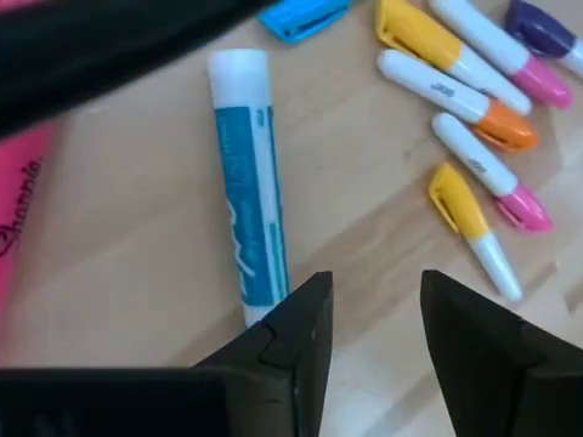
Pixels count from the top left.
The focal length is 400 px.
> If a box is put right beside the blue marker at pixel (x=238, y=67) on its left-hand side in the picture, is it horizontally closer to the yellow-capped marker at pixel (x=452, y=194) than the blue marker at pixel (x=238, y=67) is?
No.
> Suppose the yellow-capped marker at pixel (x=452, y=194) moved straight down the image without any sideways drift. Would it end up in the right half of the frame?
Yes.
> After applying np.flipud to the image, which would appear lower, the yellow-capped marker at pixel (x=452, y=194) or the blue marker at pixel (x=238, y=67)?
The blue marker.
